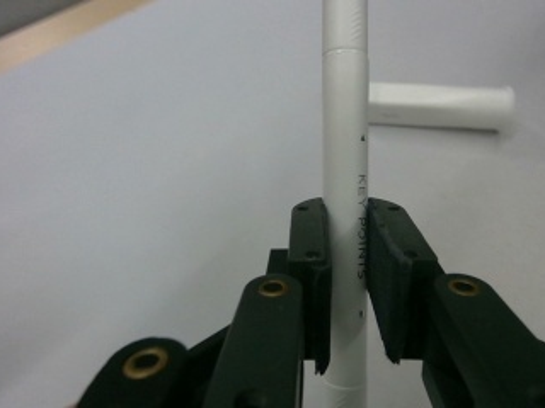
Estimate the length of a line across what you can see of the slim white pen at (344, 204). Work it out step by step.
Actual size ≈ 1.0 cm
Edge pixels: (326, 204), (365, 204)
Size in pixels = 365 - 326 = 39 px
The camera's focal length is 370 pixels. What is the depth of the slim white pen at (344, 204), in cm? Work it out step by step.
Depth = focal length × actual size / size in pixels = 370 × 1.0 / 39 = 9.5 cm
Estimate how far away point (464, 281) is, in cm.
7.2
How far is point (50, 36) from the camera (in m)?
0.355
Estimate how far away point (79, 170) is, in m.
0.236
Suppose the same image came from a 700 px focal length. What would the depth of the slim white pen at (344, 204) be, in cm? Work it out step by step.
Depth = focal length × actual size / size in pixels = 700 × 1.0 / 39 = 17.9 cm
